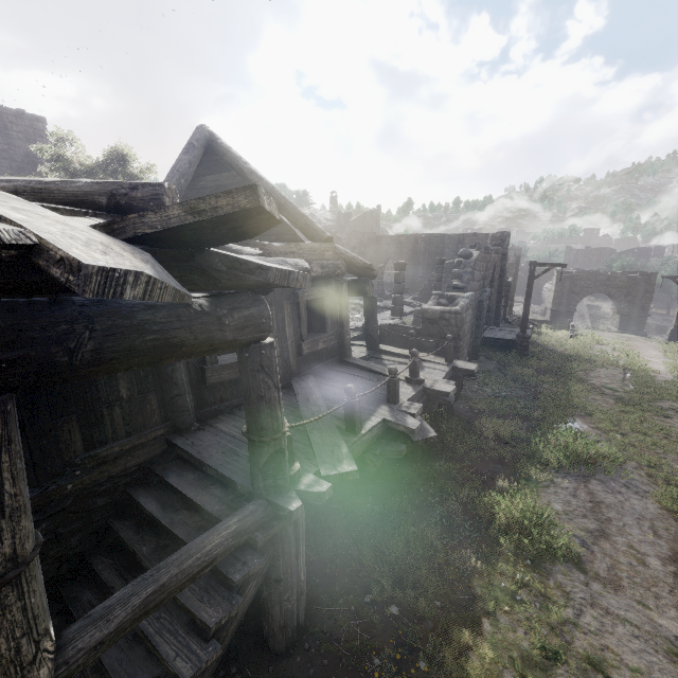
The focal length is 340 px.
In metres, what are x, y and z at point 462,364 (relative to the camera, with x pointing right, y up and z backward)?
(3.49, -0.73, -9.59)

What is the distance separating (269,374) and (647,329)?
6112 centimetres

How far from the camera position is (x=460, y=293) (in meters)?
12.0

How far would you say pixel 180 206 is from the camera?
2055 millimetres

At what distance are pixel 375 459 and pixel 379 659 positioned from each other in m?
2.48

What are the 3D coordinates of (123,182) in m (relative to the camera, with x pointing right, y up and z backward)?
(-2.53, 1.84, -3.98)

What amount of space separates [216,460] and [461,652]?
3.93 m

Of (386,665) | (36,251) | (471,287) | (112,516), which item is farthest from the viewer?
(471,287)

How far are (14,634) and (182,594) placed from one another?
5.71 ft

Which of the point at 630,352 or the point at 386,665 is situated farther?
the point at 630,352

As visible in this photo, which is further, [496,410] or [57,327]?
[496,410]

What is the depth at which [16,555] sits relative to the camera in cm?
198

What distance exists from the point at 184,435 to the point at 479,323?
1411 centimetres

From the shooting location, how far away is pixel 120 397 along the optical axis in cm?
450

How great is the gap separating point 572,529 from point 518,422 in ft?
14.7

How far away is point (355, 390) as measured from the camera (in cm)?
534

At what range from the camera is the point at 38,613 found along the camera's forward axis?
211 centimetres

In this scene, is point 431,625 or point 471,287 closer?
point 431,625

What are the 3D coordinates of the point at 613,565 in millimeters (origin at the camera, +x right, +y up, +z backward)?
(4308, -3544, -5312)

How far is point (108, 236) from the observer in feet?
6.75

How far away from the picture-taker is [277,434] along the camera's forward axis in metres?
3.72

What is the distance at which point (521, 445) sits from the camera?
29.1 feet

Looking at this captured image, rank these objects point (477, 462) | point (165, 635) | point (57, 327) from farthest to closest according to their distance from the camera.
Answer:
point (477, 462)
point (165, 635)
point (57, 327)
